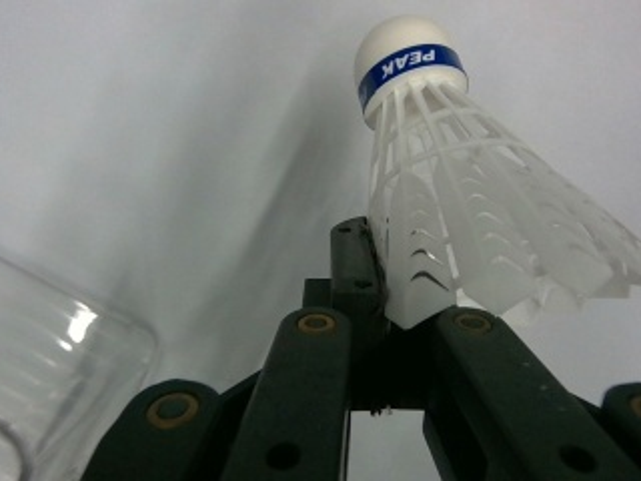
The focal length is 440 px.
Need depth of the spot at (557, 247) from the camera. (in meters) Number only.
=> 0.080
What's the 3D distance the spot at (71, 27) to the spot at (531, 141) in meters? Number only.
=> 0.180
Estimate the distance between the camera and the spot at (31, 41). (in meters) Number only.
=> 0.167
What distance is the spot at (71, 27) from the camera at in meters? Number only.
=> 0.166
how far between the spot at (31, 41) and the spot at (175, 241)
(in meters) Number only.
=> 0.094
